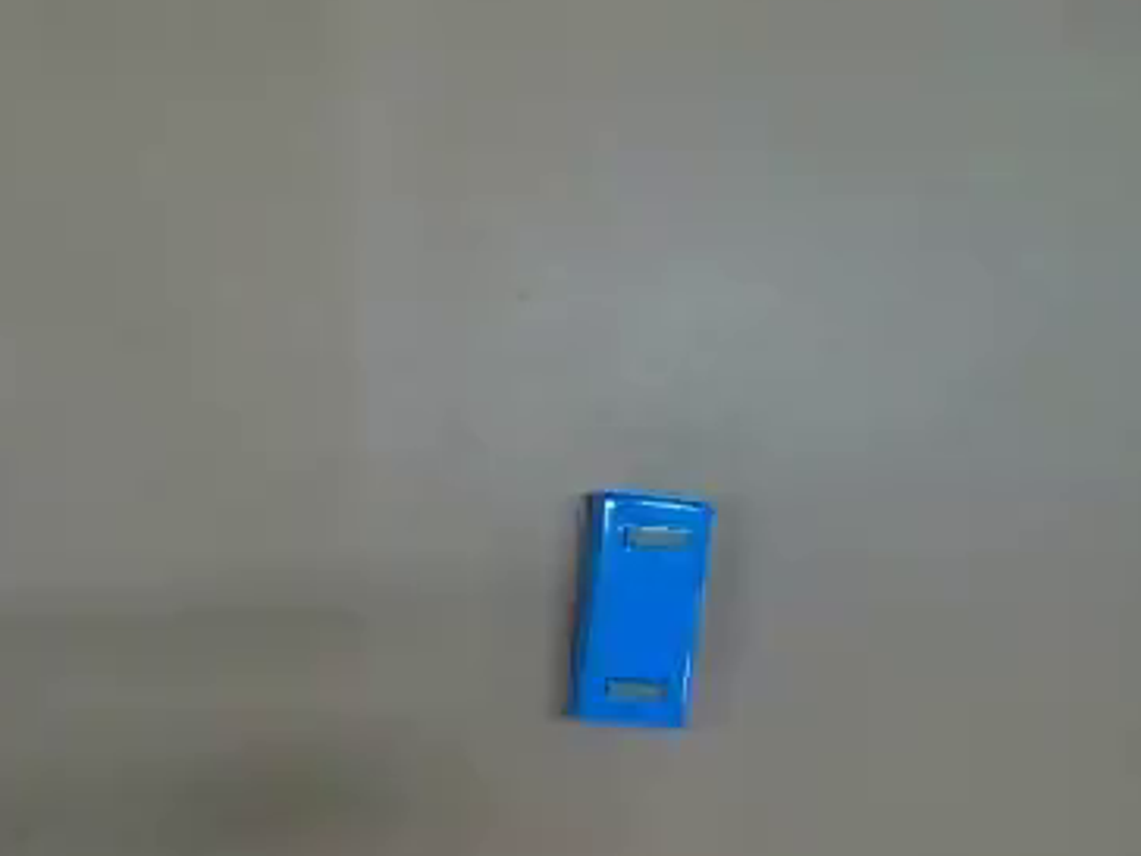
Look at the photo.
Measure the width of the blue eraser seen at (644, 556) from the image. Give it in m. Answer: 0.058
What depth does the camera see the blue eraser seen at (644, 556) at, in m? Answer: 0.558
